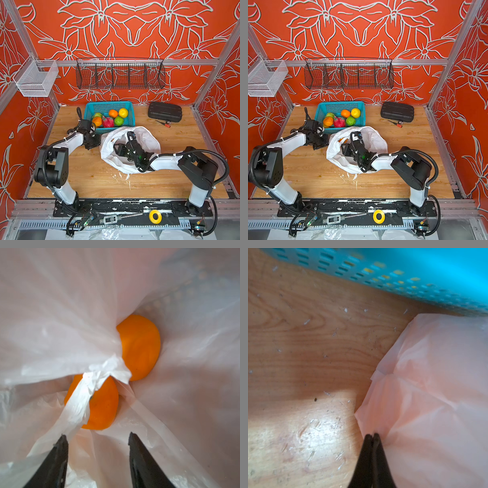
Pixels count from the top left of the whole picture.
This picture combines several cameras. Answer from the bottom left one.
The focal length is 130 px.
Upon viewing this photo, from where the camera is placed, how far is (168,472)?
0.139m

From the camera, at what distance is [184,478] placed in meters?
0.132

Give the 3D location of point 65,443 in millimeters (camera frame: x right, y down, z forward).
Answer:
(-35, 45, 83)

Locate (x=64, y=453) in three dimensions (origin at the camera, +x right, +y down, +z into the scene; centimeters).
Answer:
(-3.5, 4.9, 7.9)

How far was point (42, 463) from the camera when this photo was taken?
2.48 inches

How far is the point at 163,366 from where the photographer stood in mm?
180

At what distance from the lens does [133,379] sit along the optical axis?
18.0 cm

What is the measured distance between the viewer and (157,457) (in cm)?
14.6

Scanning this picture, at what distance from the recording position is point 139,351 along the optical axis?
0.551ft

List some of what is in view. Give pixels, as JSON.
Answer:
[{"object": "knot", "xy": [109, 370]}]

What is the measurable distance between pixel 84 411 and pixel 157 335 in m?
0.124

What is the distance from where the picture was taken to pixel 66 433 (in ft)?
0.410
